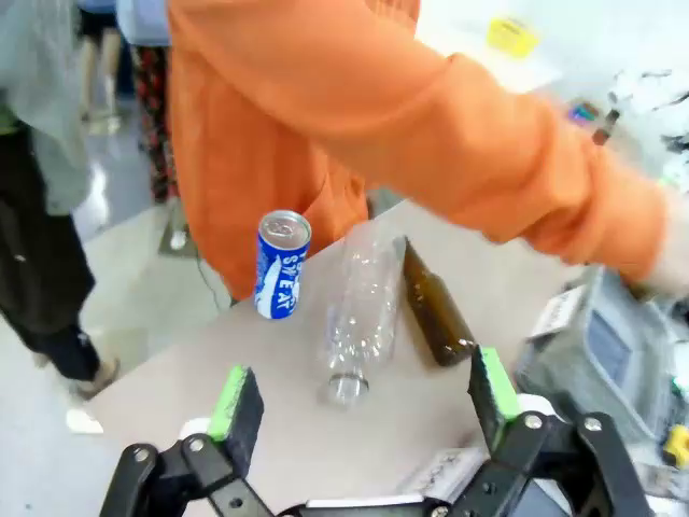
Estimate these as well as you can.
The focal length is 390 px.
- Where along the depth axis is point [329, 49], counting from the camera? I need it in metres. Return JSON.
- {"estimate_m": 0.220}
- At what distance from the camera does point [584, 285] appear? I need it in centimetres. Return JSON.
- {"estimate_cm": 52.9}
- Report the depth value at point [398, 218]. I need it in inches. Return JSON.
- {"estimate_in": 24.9}
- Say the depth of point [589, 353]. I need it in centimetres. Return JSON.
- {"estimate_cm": 38.9}
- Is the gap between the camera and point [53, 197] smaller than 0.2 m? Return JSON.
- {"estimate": false}
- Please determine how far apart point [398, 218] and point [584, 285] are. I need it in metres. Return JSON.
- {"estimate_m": 0.321}
